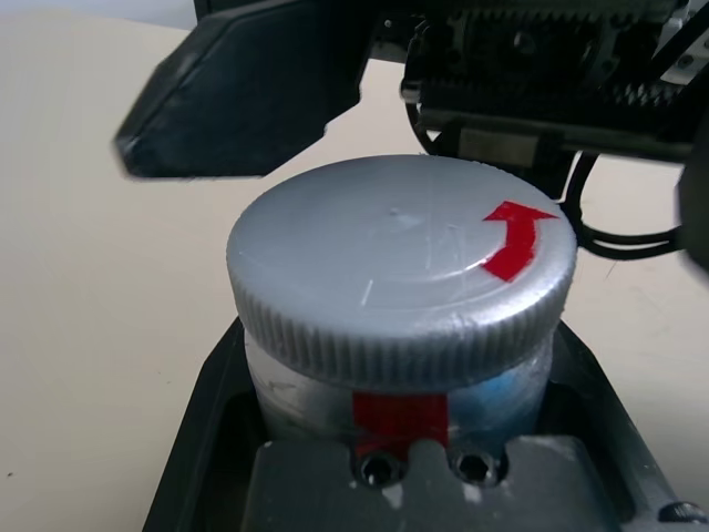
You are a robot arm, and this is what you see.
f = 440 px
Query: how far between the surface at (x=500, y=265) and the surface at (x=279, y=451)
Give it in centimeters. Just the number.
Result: 4.2
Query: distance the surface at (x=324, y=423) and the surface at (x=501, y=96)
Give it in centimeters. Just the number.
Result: 9.7
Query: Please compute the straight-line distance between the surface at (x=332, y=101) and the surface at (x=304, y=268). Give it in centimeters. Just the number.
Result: 5.7
